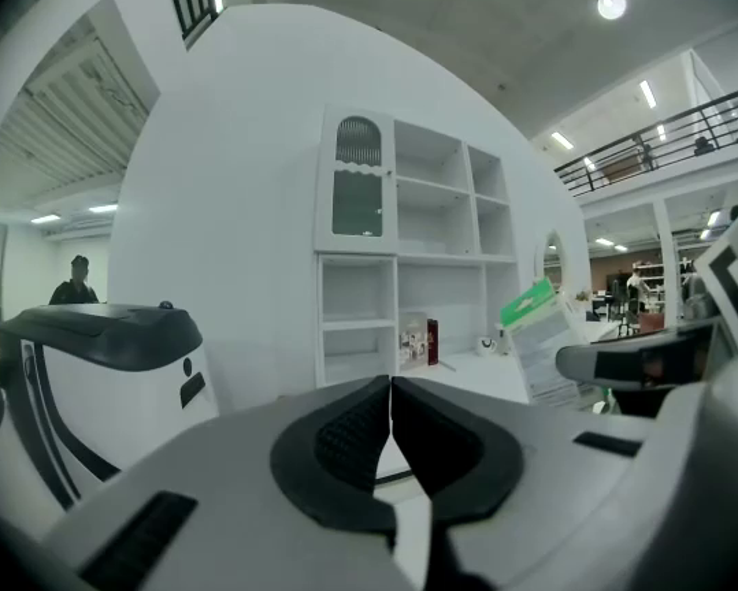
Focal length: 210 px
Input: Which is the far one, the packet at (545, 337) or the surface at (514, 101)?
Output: surface at (514, 101)
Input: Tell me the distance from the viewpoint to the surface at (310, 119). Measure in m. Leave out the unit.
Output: 0.897
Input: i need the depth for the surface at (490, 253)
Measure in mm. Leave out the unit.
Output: 1081
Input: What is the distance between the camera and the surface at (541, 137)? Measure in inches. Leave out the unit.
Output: 127.5
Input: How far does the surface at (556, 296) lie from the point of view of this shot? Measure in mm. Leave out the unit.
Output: 145
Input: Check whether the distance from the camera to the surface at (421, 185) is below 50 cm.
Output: no
